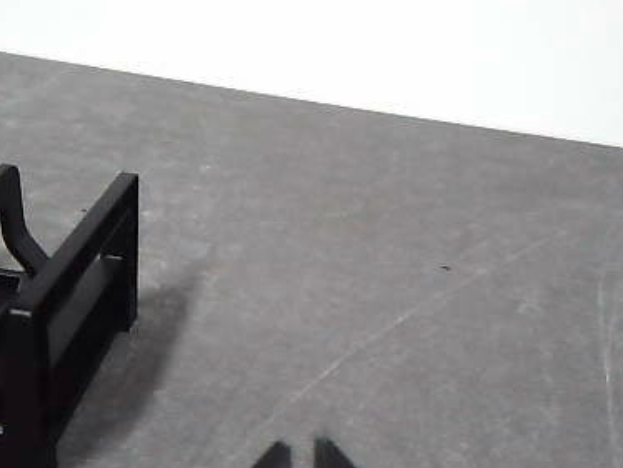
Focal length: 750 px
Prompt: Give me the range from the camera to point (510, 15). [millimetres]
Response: 683 millimetres

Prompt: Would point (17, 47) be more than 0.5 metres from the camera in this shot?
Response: yes

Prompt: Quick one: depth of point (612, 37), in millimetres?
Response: 683 millimetres

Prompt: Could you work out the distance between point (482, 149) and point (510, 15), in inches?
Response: 4.7 inches

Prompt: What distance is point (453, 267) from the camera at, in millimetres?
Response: 466 millimetres

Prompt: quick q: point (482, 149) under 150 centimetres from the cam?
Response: yes

